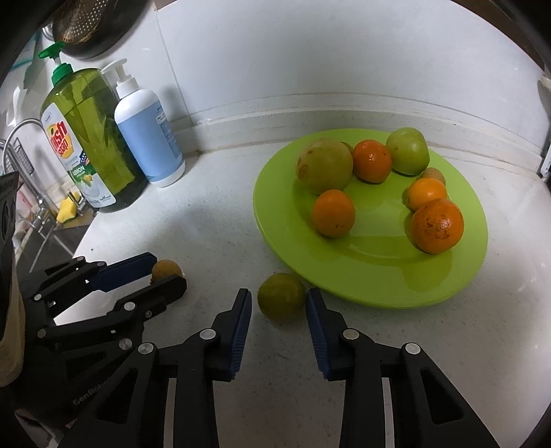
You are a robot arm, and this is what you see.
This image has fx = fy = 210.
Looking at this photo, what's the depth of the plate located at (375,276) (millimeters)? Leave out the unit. 123
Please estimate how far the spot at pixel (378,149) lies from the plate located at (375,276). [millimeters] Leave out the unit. 116
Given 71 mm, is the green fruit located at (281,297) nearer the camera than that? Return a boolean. false
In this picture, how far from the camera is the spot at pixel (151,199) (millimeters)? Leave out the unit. 245
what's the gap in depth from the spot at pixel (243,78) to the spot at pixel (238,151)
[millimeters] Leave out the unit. 61
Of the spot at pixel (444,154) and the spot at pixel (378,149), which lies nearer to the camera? spot at pixel (378,149)
